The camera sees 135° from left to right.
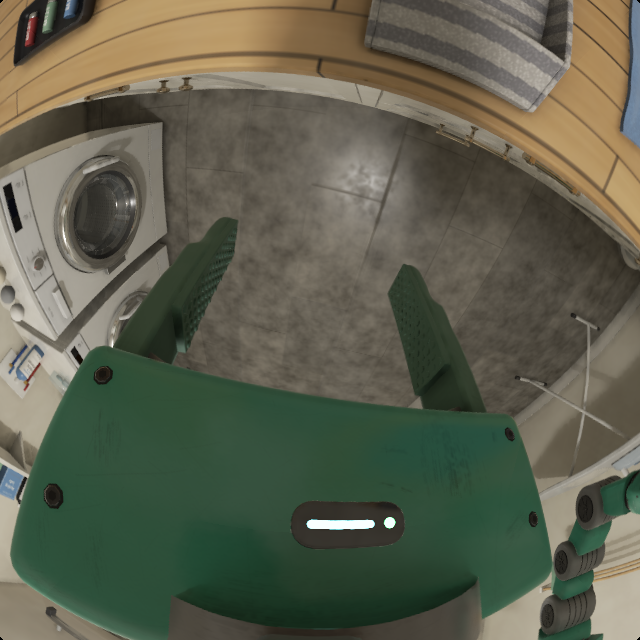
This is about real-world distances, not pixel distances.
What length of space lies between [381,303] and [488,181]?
79.7 centimetres

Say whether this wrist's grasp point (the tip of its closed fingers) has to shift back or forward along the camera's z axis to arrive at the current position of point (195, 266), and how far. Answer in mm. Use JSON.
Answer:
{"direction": "back", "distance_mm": 54}

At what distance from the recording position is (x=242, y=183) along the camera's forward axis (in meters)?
1.059

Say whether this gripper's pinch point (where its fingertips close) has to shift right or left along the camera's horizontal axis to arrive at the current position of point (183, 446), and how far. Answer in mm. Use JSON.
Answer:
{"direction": "left", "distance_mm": 21}

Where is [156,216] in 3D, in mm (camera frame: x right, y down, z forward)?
(-813, -515, 1115)

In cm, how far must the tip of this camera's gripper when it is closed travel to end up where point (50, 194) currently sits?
96.9

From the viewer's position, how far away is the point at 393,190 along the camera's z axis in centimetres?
98.7

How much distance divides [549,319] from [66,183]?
2.351 meters

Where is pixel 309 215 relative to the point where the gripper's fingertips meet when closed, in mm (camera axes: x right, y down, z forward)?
(-45, -421, 982)

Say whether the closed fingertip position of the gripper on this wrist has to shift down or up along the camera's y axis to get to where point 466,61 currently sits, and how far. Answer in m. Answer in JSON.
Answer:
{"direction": "up", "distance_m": 0.125}

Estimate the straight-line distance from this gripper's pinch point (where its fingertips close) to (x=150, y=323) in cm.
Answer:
9.7

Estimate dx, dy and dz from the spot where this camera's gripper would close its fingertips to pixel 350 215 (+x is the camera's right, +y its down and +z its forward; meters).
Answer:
(0.131, -0.411, 0.953)

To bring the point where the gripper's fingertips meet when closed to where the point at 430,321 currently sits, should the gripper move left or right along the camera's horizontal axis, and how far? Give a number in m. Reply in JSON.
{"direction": "right", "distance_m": 0.046}

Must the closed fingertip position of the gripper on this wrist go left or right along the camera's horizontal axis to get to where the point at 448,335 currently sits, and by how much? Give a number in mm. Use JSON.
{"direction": "right", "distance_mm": 52}

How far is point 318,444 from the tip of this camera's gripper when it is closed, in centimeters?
11.4

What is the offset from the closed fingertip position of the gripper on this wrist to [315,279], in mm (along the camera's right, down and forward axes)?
(-22, -168, 1205)

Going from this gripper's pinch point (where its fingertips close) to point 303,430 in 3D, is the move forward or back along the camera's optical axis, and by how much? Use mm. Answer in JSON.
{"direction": "back", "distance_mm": 98}

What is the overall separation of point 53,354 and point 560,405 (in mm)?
3095

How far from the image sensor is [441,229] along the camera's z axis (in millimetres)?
1054

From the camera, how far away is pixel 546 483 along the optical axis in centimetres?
126.5
